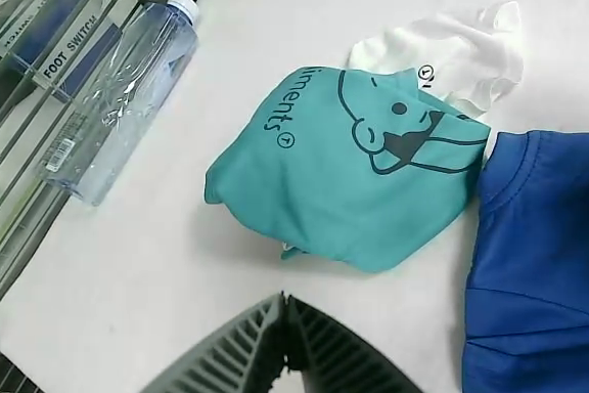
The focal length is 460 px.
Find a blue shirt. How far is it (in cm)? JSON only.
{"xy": [551, 351], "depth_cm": 25.7}
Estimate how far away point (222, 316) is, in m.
0.351
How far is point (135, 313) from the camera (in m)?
0.384
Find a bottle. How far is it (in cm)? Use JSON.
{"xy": [83, 162], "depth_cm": 43.4}
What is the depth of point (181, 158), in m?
0.443
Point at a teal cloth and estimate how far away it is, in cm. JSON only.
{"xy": [351, 165], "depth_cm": 30.9}
